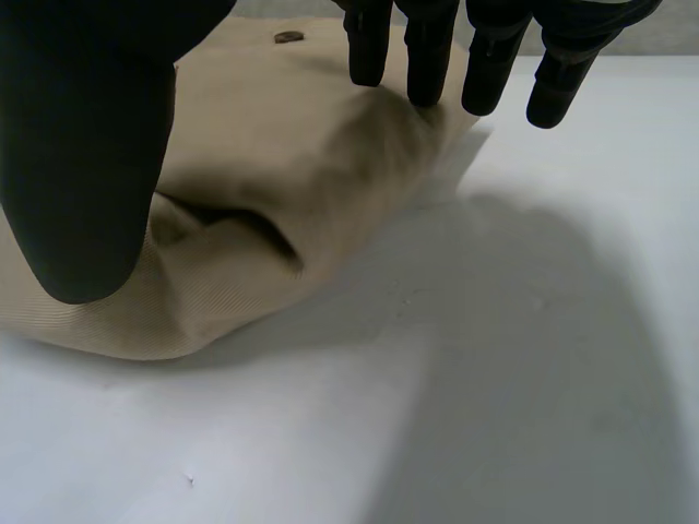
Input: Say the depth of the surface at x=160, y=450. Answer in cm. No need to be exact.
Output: 10
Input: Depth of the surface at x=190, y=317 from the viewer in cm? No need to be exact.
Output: 11
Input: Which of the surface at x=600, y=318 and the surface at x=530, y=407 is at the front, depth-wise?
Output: surface at x=530, y=407
